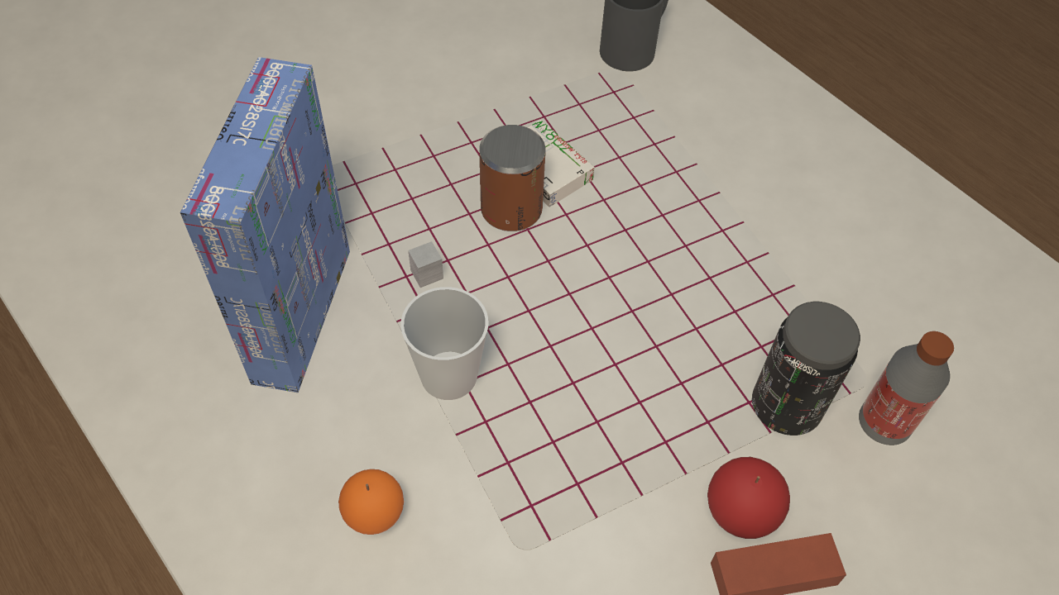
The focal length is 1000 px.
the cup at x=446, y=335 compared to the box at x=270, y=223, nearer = The box.
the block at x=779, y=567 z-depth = 93.2 cm.
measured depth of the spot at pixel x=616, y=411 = 105.2 cm.
